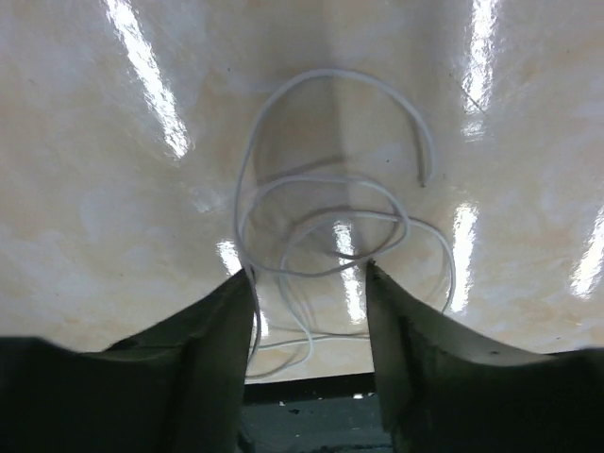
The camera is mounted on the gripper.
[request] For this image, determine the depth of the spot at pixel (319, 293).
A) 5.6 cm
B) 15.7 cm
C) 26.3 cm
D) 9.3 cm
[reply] B)
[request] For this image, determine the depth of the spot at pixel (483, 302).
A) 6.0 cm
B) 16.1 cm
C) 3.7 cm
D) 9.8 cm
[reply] B)
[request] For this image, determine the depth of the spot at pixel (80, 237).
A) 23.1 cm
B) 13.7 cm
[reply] B)
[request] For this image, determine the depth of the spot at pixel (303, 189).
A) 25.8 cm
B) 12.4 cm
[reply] B)
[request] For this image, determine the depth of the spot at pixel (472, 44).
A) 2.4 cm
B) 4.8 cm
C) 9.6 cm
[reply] C)
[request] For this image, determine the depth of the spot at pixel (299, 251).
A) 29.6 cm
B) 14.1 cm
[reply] B)
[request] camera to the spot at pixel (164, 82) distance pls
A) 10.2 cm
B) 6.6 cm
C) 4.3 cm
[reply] A)
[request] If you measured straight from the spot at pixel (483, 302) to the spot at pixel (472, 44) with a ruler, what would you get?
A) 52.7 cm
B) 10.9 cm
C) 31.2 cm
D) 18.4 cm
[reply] B)
